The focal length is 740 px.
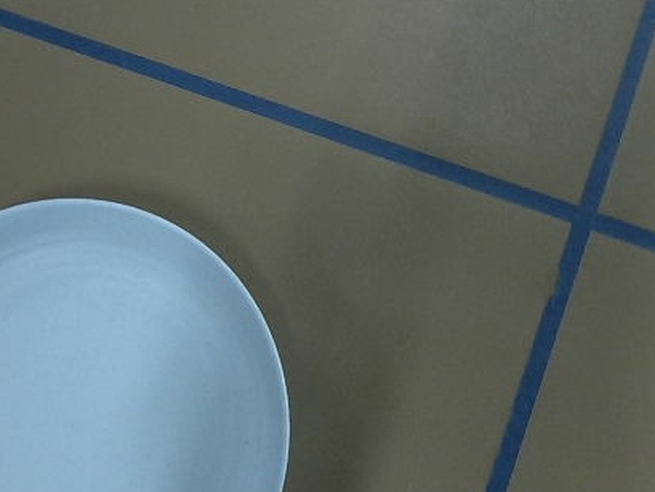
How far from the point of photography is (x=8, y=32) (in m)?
0.42

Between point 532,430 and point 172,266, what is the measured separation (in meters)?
0.20

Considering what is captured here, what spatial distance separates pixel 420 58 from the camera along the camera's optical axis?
16.21 inches

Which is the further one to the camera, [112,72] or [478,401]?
[112,72]

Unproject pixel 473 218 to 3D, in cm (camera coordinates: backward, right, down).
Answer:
(-39.6, 7.8, -1.5)

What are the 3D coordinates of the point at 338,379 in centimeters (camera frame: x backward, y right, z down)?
(-38.7, 0.6, 6.9)

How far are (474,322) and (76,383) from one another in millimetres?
211

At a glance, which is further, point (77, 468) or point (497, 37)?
point (497, 37)

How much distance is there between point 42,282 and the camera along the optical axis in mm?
393

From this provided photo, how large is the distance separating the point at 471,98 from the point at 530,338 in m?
0.13

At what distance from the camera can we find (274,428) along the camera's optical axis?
0.37 meters

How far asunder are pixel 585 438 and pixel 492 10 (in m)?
0.23

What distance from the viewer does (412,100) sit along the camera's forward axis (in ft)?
1.34

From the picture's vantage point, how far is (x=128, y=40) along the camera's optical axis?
42.1 cm

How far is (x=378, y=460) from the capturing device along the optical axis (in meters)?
0.38

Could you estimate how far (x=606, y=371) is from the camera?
38.1 cm

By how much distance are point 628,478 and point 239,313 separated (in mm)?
211

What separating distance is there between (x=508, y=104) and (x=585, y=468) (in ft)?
0.63

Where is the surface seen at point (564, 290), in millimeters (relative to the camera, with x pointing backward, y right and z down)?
(-388, 123, 23)

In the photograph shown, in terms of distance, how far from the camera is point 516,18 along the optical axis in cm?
41.3
